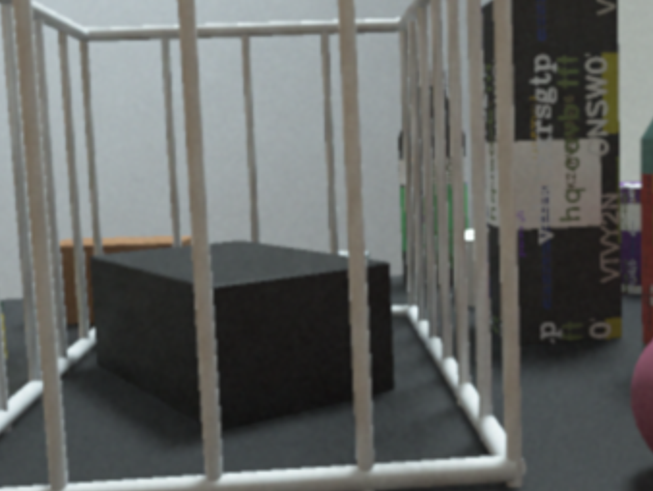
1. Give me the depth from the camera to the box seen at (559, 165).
approx. 0.496 metres
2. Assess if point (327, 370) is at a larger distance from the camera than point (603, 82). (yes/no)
no
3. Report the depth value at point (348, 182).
approx. 0.288 metres
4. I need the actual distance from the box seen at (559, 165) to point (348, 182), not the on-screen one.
approx. 0.243 metres
